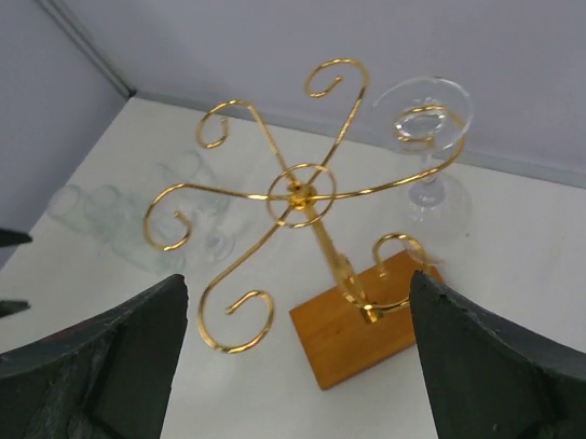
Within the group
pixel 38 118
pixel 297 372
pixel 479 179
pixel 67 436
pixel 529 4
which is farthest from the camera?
pixel 38 118

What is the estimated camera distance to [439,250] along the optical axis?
23.63 inches

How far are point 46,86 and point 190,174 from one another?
473 millimetres

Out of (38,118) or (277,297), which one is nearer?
(277,297)

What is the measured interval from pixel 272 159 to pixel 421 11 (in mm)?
369

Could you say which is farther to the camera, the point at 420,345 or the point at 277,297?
the point at 277,297

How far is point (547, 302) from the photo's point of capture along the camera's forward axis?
0.52 m

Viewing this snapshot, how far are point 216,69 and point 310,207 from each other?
0.59 m

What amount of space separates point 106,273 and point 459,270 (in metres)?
0.61

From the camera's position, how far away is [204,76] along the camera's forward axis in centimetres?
86.6

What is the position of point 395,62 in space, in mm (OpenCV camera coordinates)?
(146, -224, 598)

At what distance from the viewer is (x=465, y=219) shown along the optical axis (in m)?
0.61

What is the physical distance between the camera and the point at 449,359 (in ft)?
0.35

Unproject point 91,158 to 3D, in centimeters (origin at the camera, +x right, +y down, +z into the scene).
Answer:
(-45.1, -13.7, 96.2)

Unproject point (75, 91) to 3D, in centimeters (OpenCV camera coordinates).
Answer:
(-49.5, -29.1, 97.7)

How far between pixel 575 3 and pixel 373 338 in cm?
43.8

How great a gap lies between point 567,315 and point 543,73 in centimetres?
29.9

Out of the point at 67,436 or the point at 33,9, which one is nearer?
the point at 67,436

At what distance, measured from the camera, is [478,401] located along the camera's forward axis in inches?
3.50

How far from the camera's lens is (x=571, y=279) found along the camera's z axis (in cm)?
52.5

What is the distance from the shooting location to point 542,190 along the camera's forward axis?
1.948 feet

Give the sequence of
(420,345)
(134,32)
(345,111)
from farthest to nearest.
(134,32), (345,111), (420,345)

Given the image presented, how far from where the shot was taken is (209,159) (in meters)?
0.84
